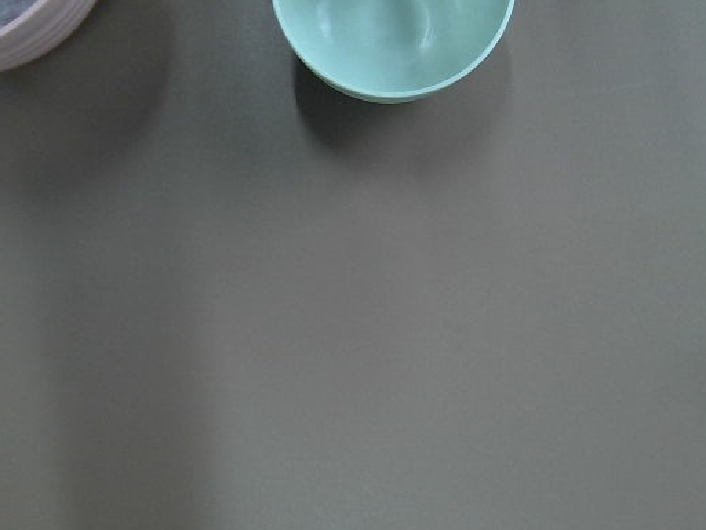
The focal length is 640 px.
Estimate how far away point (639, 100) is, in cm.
40.3
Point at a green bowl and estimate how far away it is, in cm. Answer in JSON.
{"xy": [389, 37], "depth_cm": 39.8}
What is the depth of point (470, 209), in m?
0.402
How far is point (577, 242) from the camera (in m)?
0.401
